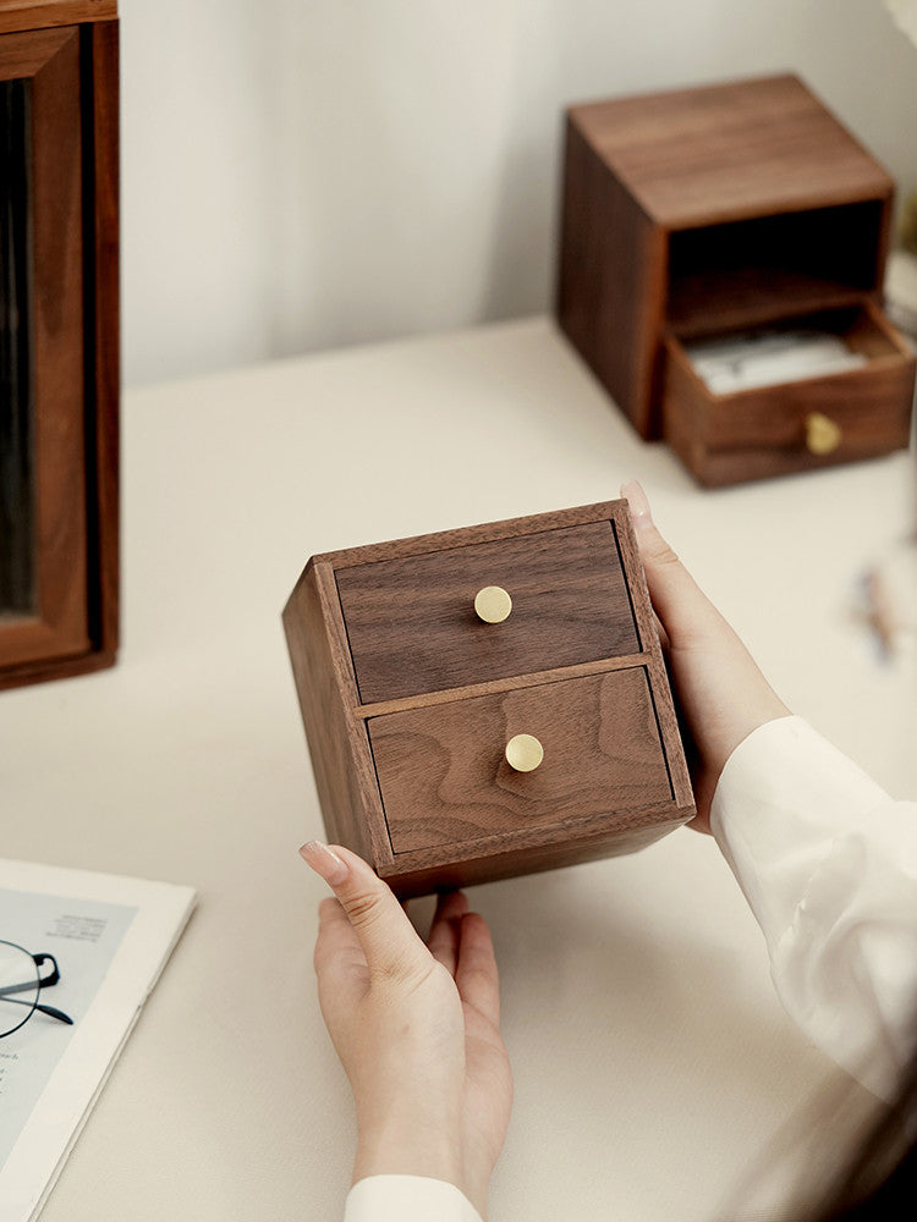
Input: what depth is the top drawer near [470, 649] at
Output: approx. 817 mm
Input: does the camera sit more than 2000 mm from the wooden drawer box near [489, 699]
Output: no
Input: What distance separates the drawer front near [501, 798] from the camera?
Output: approx. 806 mm
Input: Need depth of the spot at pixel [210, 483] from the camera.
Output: approx. 1120 mm
